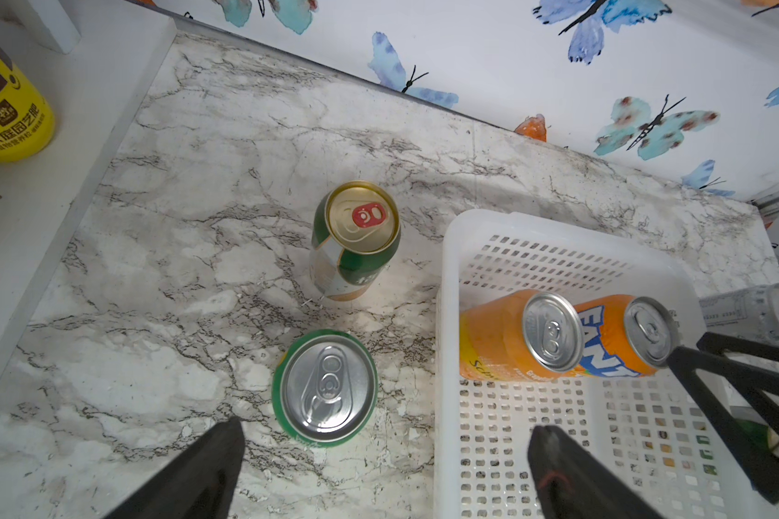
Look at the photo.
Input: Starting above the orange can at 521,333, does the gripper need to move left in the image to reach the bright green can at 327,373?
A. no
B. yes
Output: B
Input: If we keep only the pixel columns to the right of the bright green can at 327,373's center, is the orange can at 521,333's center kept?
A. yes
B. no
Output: A
